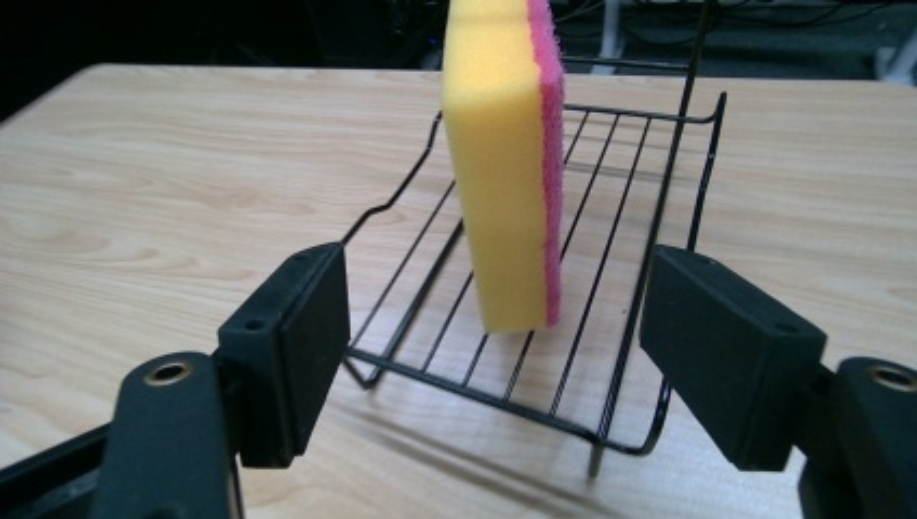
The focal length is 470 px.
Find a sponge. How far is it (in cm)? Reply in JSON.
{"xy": [500, 59], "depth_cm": 12.0}
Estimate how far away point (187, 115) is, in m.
0.440
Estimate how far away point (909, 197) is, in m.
0.242
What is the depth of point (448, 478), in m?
0.193
